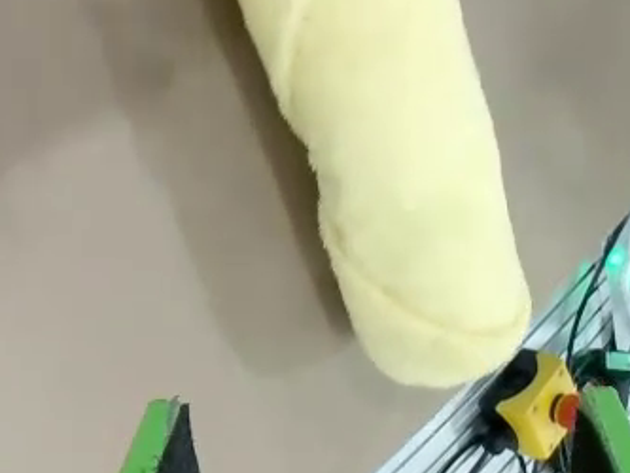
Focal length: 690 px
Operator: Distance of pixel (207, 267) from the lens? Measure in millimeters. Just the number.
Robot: 267
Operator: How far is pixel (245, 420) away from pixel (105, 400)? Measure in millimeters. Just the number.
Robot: 66
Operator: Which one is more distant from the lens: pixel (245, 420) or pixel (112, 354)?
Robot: pixel (245, 420)
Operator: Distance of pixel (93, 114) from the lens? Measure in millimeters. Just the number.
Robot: 230
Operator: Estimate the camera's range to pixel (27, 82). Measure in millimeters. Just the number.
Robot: 214
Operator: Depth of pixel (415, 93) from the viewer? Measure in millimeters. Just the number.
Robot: 228
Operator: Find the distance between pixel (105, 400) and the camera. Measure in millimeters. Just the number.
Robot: 247
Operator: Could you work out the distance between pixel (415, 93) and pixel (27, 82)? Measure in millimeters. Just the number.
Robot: 132
